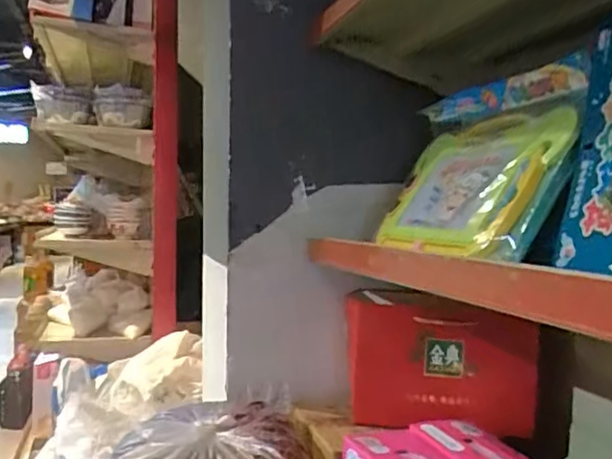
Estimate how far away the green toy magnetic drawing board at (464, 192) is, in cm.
85.4
